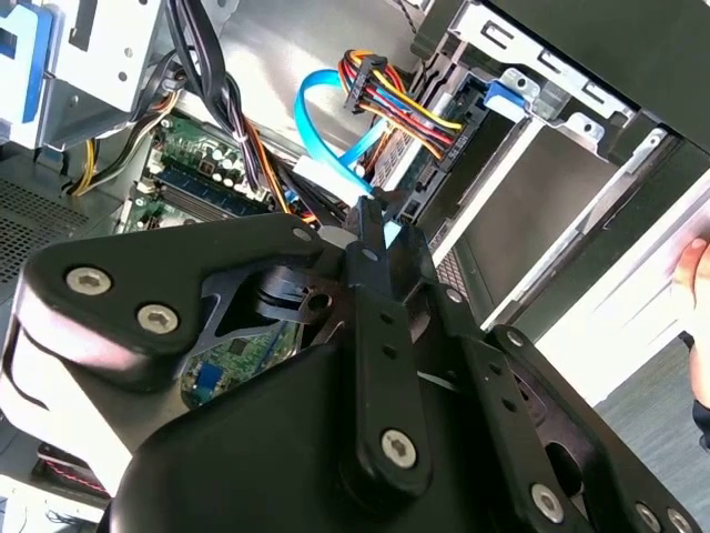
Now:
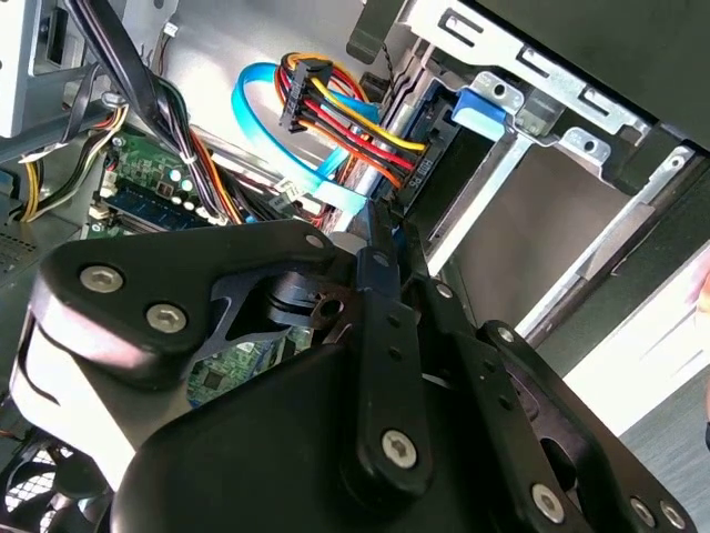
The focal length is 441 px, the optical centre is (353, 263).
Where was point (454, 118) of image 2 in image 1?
[486, 103]
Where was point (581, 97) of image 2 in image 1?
[584, 89]
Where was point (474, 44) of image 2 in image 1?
[506, 47]
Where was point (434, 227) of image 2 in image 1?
[463, 192]
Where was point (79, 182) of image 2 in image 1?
[127, 160]
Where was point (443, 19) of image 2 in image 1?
[484, 28]
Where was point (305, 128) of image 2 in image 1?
[363, 110]
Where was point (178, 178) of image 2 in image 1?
[219, 157]
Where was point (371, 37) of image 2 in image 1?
[429, 39]
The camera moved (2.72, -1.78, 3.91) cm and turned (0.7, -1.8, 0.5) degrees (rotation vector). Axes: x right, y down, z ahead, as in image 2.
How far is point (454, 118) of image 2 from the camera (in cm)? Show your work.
Same point in image 1: (486, 103)
Lens distortion: small
With the camera's turn undone = (486, 103) rotated by (-0.7, 1.8, -0.5) degrees = (499, 106)
Disparity in x = 499 − 454 = 45 px
Pixels from centre = 499 − 353 = 146 px
Depth = (focal length × move right − pixels from centre × move ahead) ÷ disparity = (441 × 2.72 − 146 × 3.91) ÷ 45 = (1199.52 − 570.86) ÷ 45 = 628.66 ÷ 45 = 14.0 cm
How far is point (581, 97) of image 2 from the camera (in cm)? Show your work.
Same point in image 1: (584, 89)
Lens distortion: small
With the camera's turn undone = (584, 89) rotated by (-0.7, 1.8, -0.5) degrees = (599, 90)
Disparity in x = 599 − 581 = 18 px
Pixels from centre = 599 − 353 = 246 px
Depth = (focal length × move right − pixels from centre × move ahead) ÷ disparity = (441 × 2.72 − 246 × 3.91) ÷ 18 = (1199.52 − 961.86) ÷ 18 = 237.66 ÷ 18 = 13.2 cm
